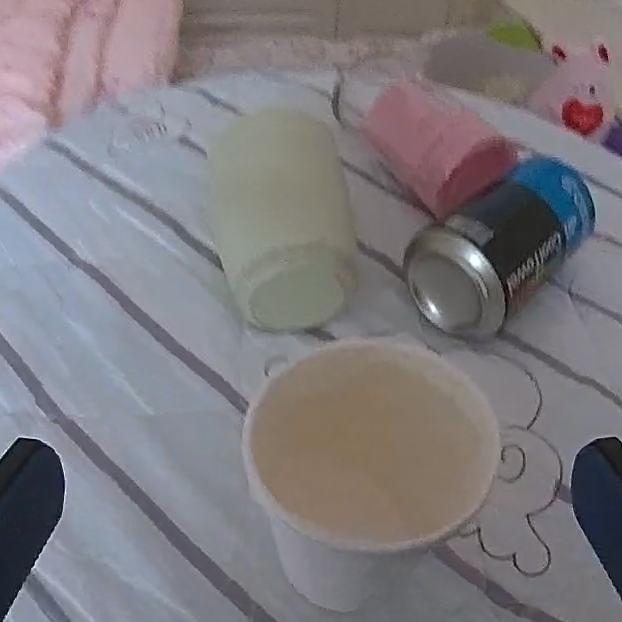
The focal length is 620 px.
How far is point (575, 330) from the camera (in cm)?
32.2
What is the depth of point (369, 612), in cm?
20.7
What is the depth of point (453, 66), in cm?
127.3
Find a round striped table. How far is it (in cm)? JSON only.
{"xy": [88, 329], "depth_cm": 30.1}
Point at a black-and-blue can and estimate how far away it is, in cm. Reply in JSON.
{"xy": [498, 249], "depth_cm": 28.4}
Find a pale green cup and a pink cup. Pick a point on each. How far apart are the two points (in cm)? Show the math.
Pale green cup: at (283, 219), depth ≈ 28.8 cm
Pink cup: at (433, 149), depth ≈ 36.0 cm
Offset in the image plane ≈ 9.8 cm
Depth offset = 36.0 − 28.8 = 7.2 cm
Straight-line distance = √(offset in the image plane² + depth offset²) = √(9.8² + 7.2²) = 12.2 cm
